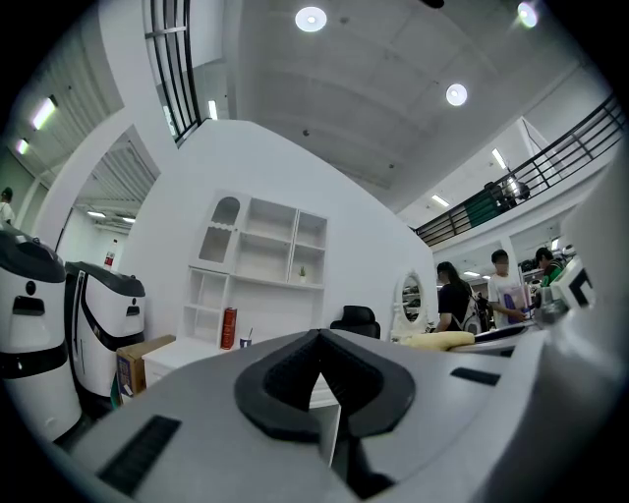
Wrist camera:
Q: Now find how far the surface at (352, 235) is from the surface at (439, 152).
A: 12 feet
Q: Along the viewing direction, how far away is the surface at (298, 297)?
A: 4 feet
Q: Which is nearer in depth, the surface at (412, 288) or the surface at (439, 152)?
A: The surface at (412, 288)
